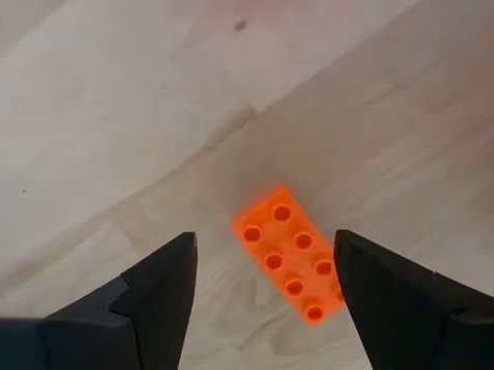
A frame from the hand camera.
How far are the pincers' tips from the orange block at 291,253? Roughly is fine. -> 0.04 metres
